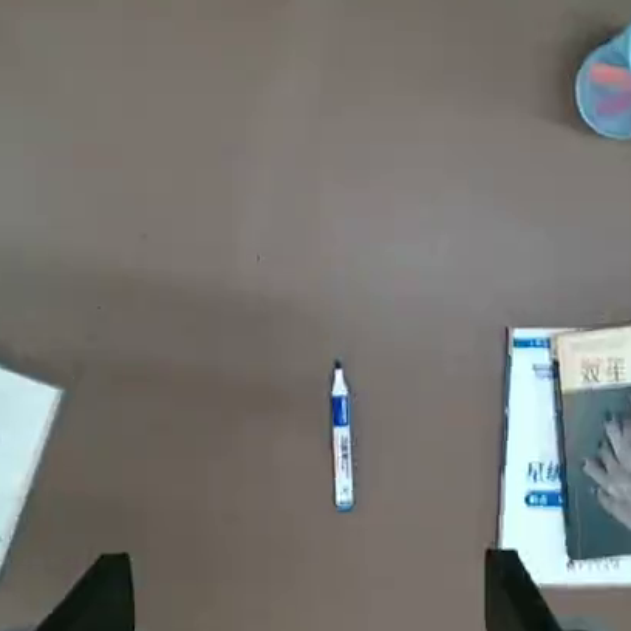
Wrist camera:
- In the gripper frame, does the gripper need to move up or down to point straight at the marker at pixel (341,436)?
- Shift down.
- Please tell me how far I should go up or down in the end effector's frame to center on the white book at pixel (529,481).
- You'd move 11.5 centimetres down.
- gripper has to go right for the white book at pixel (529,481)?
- yes
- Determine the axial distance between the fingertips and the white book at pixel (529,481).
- The white book at pixel (529,481): 37.8 centimetres.
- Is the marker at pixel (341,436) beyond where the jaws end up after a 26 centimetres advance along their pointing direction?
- yes
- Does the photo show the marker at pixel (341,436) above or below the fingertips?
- In the photo, the marker at pixel (341,436) is above the fingertips.
